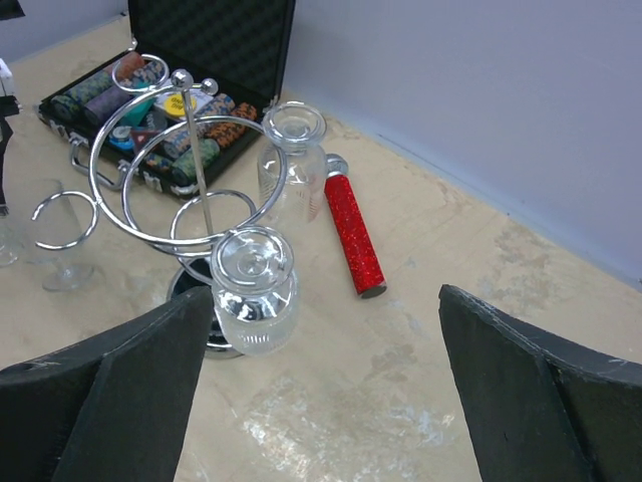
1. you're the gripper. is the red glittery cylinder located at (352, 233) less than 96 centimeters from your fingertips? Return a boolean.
true
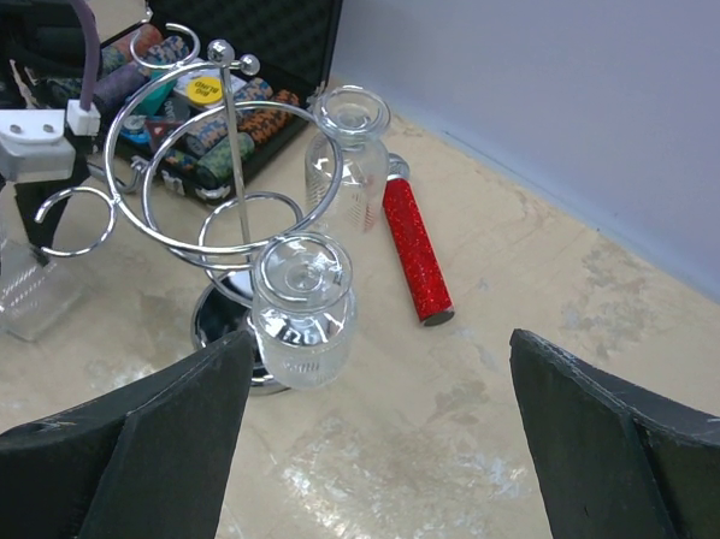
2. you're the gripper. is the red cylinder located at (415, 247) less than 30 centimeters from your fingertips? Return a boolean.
false
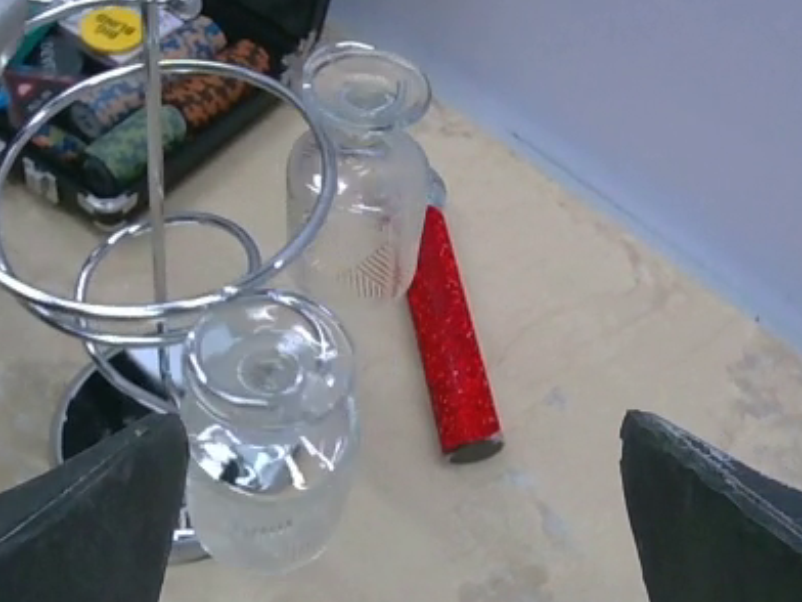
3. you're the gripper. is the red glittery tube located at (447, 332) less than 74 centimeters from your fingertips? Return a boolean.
true
